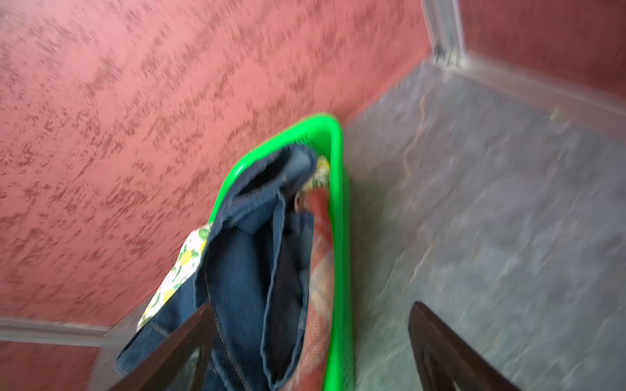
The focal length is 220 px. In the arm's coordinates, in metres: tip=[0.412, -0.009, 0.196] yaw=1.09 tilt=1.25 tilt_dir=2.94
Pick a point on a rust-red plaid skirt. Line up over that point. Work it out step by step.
Rust-red plaid skirt: at (320, 270)
Spot straight below the gripper: (430, 349)
Error right in the picture ≈ -0.036 m
Error up in the picture ≈ 0.043 m
Picture right, in the arm's axes = (cos(yaw), sin(yaw)) = (cos(1.09), sin(1.09)) = (0.462, 0.887)
Picture up, in the arm's axes = (-sin(yaw), cos(yaw)) = (-0.887, 0.462)
Move = error right × picture right + error up × picture up = -0.036 × (0.462, 0.887) + 0.043 × (-0.887, 0.462) = (-0.055, -0.012) m
Goal = tip + move = (0.412, -0.009) + (-0.055, -0.012) = (0.357, -0.021) m
Distance to move = √((-0.055)² + (-0.012)²) = 0.056 m
Lined up already (within 0.02 m)? 0.056 ≥ 0.02, so no
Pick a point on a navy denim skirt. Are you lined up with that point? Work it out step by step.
Navy denim skirt: at (244, 264)
Spot straight below the gripper: (430, 349)
Error right in the picture ≈ -0.121 m
Error up in the picture ≈ 0.065 m
Picture right, in the arm's axes = (cos(yaw), sin(yaw)) = (cos(1.09), sin(1.09)) = (0.462, 0.887)
Picture up, in the arm's axes = (-sin(yaw), cos(yaw)) = (-0.887, 0.462)
Move = error right × picture right + error up × picture up = -0.121 × (0.462, 0.887) + 0.065 × (-0.887, 0.462) = (-0.114, -0.077) m
Goal = tip + move = (0.412, -0.009) + (-0.114, -0.077) = (0.298, -0.086) m
Distance to move = √((-0.114)² + (-0.077)²) = 0.138 m
Lined up (within 0.02 m)? 0.138 ≥ 0.02, so no
